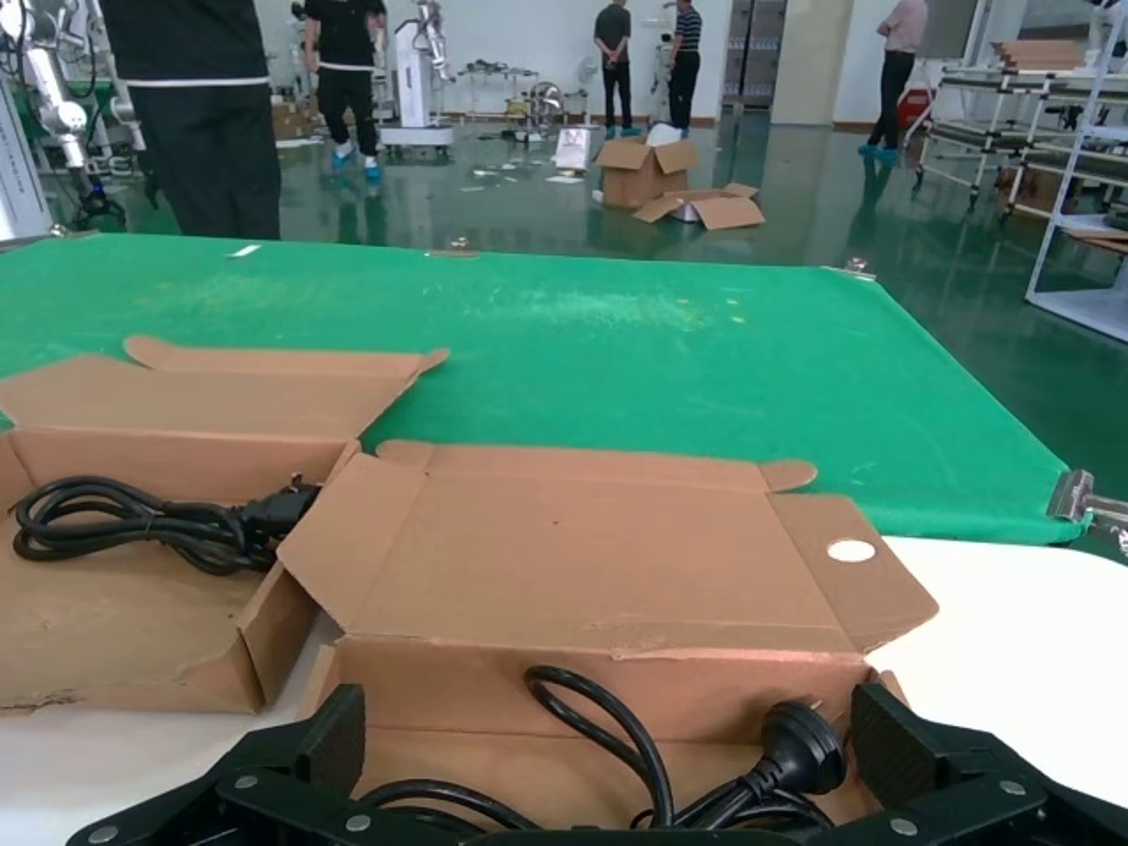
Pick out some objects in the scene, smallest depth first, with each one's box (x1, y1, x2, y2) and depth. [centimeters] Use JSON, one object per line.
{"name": "black power cable", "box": [361, 666, 846, 835], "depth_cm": 27.4}
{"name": "open brown cardboard box", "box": [278, 442, 936, 827], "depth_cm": 34.6}
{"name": "open brown cardboard box", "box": [0, 338, 446, 712], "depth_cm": 37.2}
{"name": "black power cable", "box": [12, 476, 319, 576], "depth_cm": 44.8}
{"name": "metal clamp", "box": [1047, 471, 1128, 557], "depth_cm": 46.0}
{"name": "green cloth", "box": [0, 234, 1079, 545], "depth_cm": 65.4}
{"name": "open brown cardboard box", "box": [634, 183, 765, 231], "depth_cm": 349.8}
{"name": "open brown cardboard box", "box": [596, 136, 698, 208], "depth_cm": 367.8}
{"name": "white metal rack", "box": [915, 65, 1128, 215], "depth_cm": 379.5}

